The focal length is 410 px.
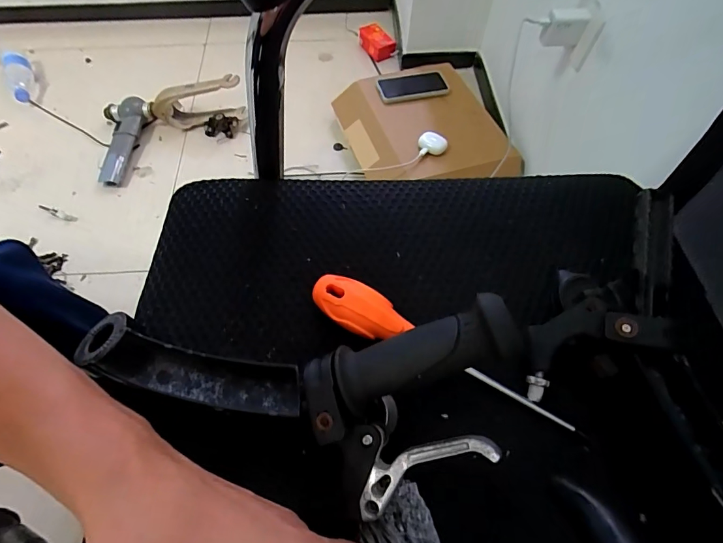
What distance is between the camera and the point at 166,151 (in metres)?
1.025

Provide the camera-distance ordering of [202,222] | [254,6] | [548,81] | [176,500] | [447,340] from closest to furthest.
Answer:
[176,500] < [447,340] < [254,6] < [202,222] < [548,81]

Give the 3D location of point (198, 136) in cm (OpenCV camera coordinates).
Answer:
(-41.7, -34.3, 103.2)

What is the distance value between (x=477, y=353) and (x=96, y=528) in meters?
0.174

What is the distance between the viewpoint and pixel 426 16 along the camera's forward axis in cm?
96.3

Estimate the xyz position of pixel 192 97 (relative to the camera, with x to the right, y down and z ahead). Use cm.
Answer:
(-42.1, -43.4, 101.1)

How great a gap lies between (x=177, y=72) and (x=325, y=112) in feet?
1.754

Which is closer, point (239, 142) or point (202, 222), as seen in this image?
point (202, 222)

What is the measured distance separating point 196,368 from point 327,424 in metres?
0.108

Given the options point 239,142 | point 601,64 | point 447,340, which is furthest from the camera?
point 239,142

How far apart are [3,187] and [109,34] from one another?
2.018 ft

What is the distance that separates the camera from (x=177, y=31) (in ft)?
4.016

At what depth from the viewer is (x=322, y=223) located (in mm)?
332

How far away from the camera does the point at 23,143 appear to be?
39.54 inches

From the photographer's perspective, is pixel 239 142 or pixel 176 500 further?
pixel 239 142

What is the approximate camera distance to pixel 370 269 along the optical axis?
0.317m

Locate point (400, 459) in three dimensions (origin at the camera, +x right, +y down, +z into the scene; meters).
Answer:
(0.021, 0.099, 0.215)

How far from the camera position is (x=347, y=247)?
0.324 m

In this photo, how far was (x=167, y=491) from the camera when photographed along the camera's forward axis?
0.161 meters

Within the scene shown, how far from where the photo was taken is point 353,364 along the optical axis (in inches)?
8.70

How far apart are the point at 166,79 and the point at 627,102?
45.80 inches

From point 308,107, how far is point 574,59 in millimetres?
611
